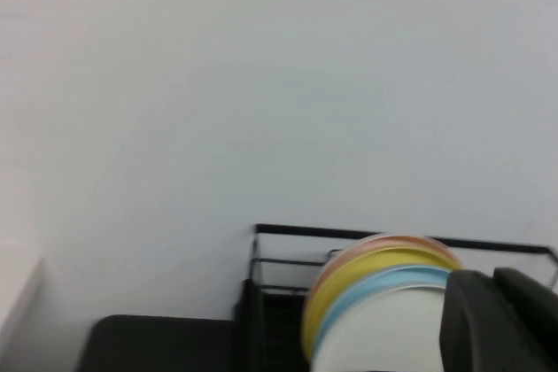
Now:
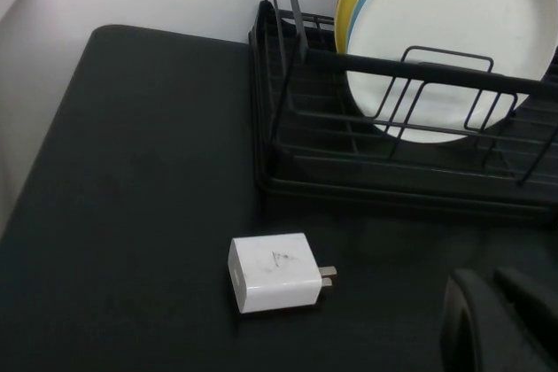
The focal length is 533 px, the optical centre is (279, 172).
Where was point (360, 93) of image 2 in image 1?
out of view
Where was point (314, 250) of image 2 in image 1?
out of view
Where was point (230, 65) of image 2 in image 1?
[216, 352]
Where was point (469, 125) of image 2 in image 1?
out of view
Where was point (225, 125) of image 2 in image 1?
out of view
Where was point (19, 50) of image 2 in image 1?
[28, 335]
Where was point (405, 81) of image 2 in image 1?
out of view
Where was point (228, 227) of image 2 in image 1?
out of view
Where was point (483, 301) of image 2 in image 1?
on the gripper
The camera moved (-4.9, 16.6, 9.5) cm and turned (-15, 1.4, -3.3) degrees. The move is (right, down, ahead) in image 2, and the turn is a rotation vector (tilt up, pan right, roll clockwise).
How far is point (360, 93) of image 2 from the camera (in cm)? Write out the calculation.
Match in image 1: out of view, so can't triangulate
Estimated depth ≈ 52.2 cm
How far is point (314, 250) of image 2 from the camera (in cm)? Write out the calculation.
Match in image 1: out of view, so can't triangulate
Estimated depth ≈ 41.8 cm
